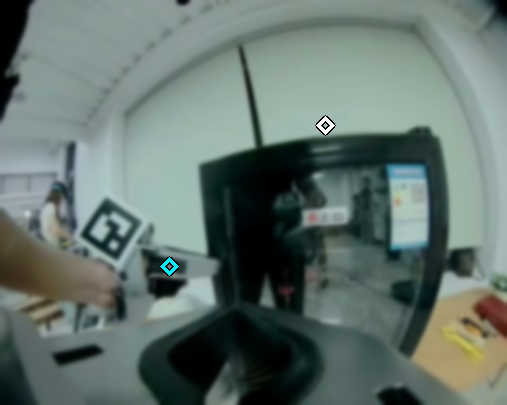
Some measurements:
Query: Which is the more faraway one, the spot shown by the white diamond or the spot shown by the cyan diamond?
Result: The spot shown by the white diamond
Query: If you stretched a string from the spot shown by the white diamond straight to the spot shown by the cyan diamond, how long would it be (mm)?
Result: 1110 mm
